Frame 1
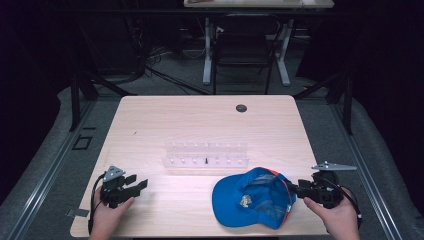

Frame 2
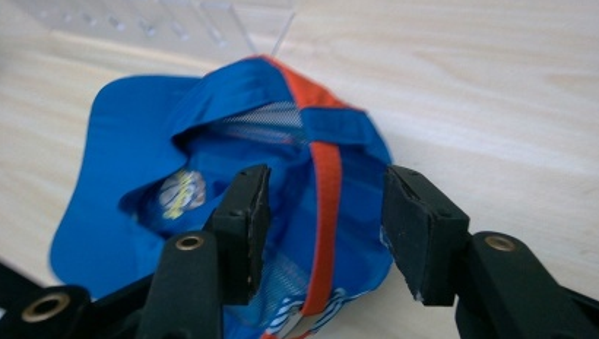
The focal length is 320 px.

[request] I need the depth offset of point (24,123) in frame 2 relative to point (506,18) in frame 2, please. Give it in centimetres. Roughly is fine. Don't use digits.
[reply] nine centimetres
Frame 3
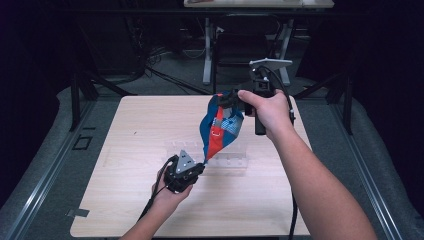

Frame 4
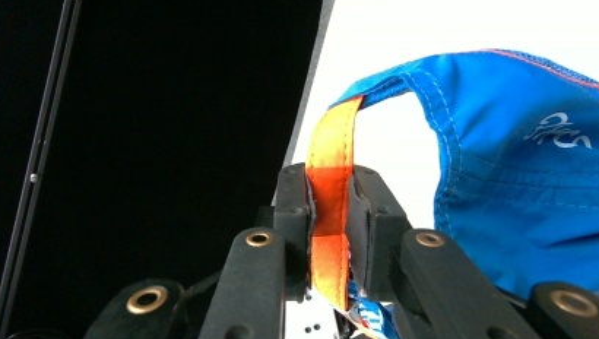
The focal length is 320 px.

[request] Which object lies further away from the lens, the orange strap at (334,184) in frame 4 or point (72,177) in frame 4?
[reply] point (72,177) in frame 4
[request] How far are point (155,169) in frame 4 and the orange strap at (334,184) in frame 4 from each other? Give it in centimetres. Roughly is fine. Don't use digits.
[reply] one hundred twelve centimetres
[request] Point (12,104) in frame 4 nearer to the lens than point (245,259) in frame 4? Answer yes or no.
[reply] no
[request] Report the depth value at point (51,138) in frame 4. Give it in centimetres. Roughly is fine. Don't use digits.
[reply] ninety-three centimetres
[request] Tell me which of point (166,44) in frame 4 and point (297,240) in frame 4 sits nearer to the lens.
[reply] point (297,240) in frame 4
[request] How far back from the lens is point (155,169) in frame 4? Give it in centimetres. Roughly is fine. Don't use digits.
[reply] one hundred ten centimetres
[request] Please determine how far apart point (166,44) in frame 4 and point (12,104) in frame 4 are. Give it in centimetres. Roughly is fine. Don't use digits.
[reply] forty-five centimetres
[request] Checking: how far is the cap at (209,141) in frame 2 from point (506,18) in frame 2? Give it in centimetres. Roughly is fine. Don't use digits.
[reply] twenty-four centimetres
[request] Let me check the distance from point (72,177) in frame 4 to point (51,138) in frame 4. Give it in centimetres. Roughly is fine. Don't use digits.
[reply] thirteen centimetres
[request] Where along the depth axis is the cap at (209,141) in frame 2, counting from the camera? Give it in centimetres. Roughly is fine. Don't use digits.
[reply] twenty-four centimetres
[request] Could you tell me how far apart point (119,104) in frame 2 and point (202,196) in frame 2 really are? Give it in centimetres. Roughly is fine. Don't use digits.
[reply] ten centimetres
